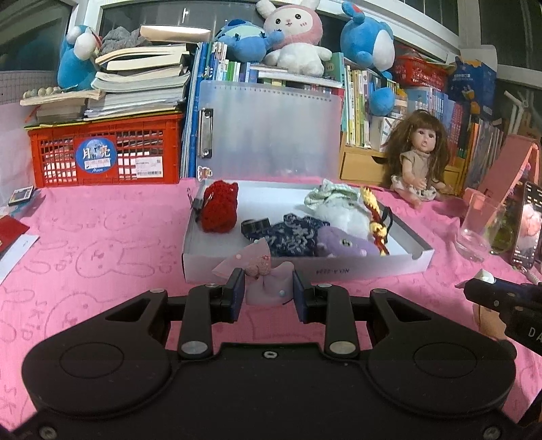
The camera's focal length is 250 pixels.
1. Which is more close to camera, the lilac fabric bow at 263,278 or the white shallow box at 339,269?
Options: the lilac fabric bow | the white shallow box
the lilac fabric bow
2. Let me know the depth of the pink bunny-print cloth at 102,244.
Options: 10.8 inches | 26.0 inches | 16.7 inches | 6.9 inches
10.8 inches
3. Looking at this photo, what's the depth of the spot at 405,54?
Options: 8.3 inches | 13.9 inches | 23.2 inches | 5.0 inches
23.2 inches
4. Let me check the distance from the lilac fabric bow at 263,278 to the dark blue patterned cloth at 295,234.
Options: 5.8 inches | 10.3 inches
5.8 inches
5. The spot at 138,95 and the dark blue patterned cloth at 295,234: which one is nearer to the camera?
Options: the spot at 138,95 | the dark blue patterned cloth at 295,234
the dark blue patterned cloth at 295,234
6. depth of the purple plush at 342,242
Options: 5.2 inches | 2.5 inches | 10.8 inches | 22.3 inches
10.8 inches
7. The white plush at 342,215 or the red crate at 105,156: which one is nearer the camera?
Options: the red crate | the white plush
the white plush
